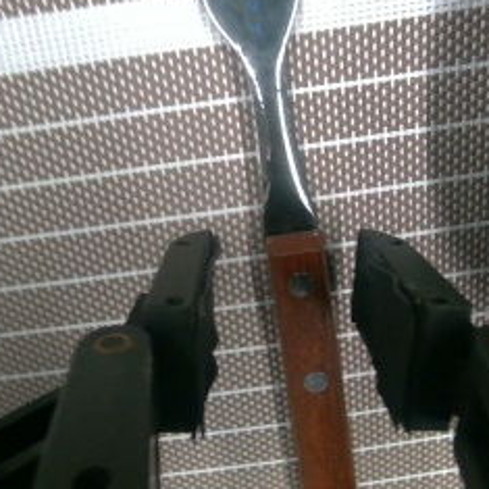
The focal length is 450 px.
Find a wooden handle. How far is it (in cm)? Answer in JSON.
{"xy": [296, 250], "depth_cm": 10.4}
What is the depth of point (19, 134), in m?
0.10
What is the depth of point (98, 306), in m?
0.12
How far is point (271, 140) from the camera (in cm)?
10.5
